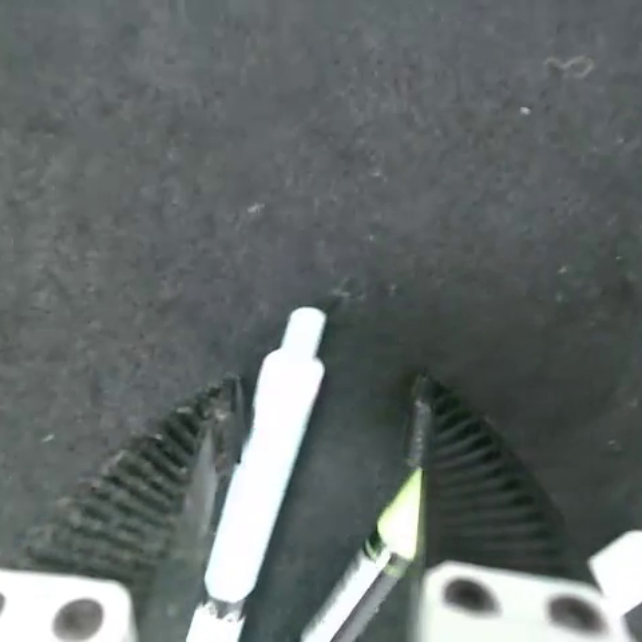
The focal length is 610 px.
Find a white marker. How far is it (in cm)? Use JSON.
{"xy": [292, 371], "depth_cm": 11.9}
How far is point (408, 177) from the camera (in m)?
0.108
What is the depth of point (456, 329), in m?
0.119
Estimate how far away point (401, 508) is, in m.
0.128
